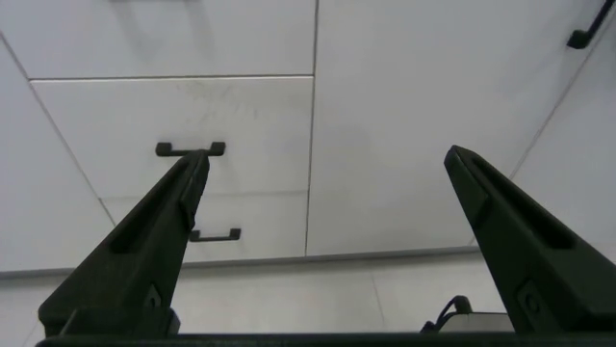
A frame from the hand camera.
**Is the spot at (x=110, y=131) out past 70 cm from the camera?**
No

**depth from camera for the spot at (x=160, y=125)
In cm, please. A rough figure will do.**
About 46 cm from the camera.

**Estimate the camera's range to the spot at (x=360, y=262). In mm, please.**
796 mm.

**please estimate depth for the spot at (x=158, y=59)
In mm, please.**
The spot at (x=158, y=59) sits about 400 mm away.

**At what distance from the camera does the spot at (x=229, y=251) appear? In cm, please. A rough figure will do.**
67 cm or so.

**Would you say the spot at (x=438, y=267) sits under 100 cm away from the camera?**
Yes

